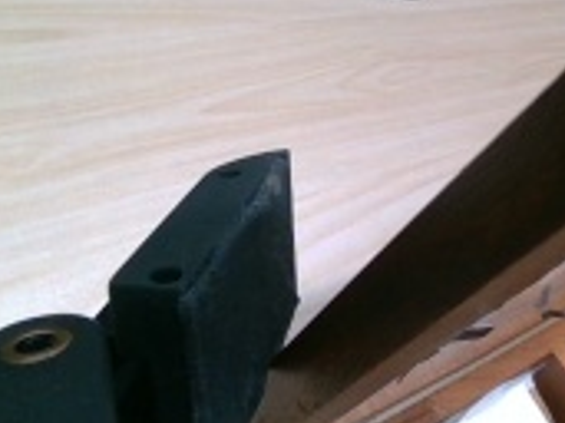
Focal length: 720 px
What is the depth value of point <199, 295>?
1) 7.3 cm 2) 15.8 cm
1
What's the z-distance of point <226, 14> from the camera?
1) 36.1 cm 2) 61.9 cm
1
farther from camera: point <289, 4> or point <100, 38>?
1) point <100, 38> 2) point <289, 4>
2
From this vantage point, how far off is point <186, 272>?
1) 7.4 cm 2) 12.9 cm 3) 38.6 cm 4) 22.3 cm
1
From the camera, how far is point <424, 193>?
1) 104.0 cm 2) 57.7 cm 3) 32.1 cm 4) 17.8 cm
3
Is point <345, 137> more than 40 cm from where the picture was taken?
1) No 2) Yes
1
